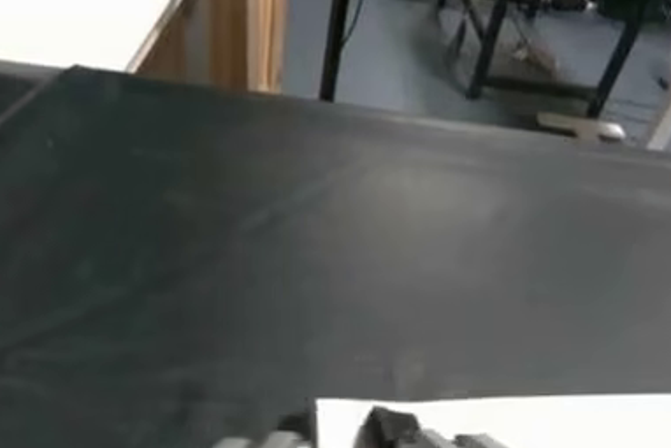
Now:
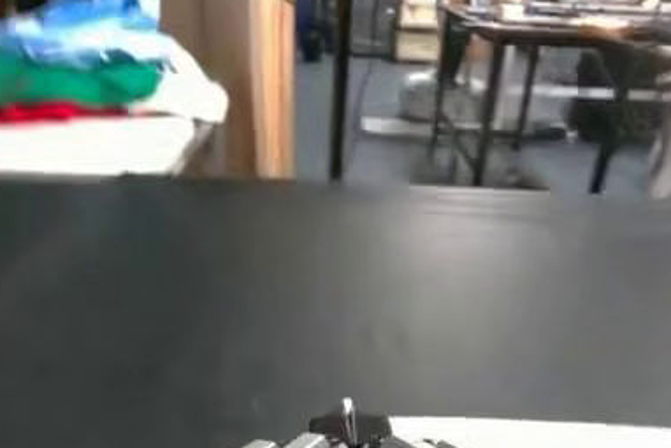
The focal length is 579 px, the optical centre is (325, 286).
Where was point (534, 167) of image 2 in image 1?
[548, 44]
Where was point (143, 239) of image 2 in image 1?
[98, 184]
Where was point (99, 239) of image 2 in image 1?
[39, 181]
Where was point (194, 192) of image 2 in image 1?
[168, 107]
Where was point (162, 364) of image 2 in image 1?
[116, 411]
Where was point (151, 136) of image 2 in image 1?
[116, 6]
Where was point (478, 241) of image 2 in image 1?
[525, 216]
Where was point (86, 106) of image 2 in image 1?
out of view
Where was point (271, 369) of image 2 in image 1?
[262, 426]
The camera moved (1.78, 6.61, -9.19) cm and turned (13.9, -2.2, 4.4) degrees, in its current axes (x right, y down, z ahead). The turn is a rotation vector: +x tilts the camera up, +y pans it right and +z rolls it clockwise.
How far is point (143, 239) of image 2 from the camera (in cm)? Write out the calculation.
Same point in image 1: (98, 184)
Lens distortion: small
With the camera's turn undone = (98, 184) rotated by (-13.9, 2.2, -4.4) degrees = (124, 342)
Parallax in y = 342 - 239 = 103 px
Pixels from centre = 342 - 286 = 56 px
Depth = (focal length * move down - pixels from centre * move ahead) / parallax = (579 * 6.61 - 56 * (-9.19)) / 103 = (3827.19 - (-514.64)) / 103 = 4341.83 / 103 = 42.2 cm
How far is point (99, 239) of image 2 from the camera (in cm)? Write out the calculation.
Same point in image 1: (39, 181)
Lens distortion: small
With the camera's turn undone = (39, 181) rotated by (-13.9, 2.2, -4.4) degrees = (67, 344)
Parallax in y = 344 - 239 = 105 px
Pixels from centre = 344 - 286 = 58 px
Depth = (focal length * move down - pixels from centre * move ahead) / parallax = (579 * 6.61 - 58 * (-9.19)) / 105 = (3827.19 - (-533.02)) / 105 = 4360.21 / 105 = 41.5 cm
